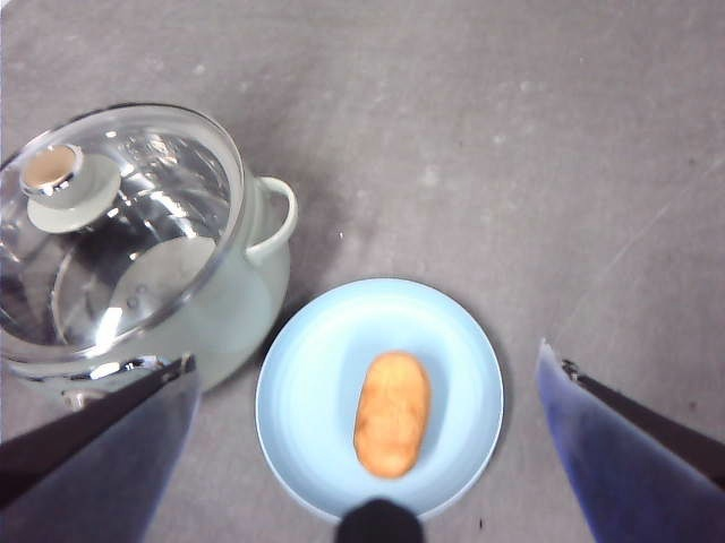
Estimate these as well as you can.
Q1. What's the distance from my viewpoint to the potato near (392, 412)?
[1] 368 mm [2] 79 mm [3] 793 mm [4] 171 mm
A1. 1

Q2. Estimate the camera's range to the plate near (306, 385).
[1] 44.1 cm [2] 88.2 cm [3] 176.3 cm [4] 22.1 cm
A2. 1

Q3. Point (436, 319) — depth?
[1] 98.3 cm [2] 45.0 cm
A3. 2

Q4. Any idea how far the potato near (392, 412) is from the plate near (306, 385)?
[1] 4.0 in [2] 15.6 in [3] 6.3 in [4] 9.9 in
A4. 1

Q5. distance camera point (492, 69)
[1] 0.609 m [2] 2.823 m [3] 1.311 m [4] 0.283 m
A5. 1

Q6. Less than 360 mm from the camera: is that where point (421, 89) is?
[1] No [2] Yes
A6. 1

